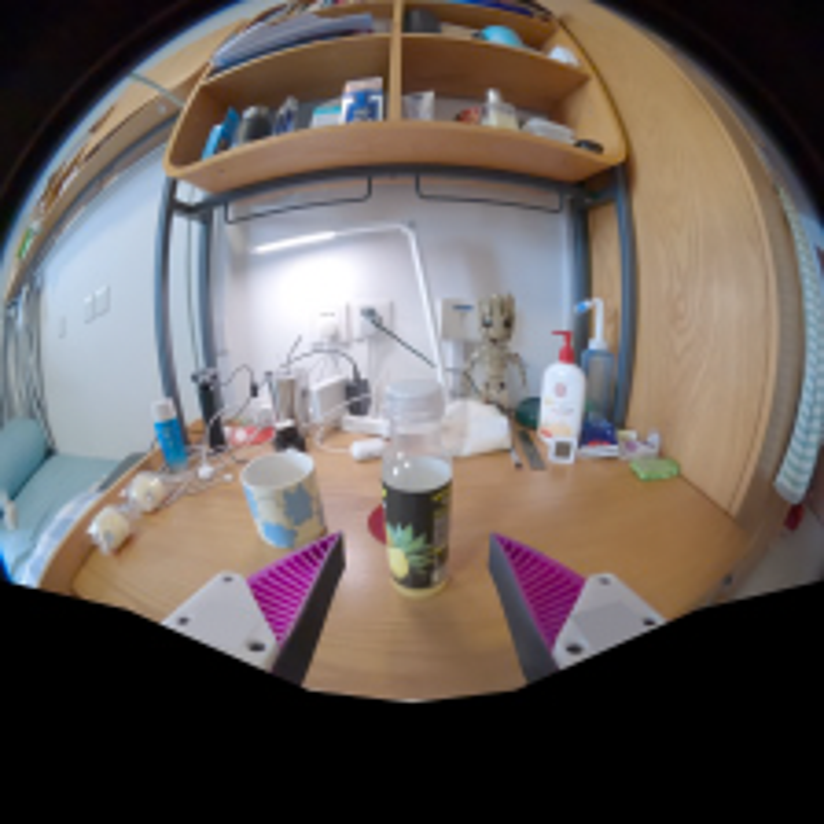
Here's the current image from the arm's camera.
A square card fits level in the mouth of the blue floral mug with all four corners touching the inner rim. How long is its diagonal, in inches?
3.0
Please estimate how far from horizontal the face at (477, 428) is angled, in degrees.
68
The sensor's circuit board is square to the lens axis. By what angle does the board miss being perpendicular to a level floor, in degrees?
20
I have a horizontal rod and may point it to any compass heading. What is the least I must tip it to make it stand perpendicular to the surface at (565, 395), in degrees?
1
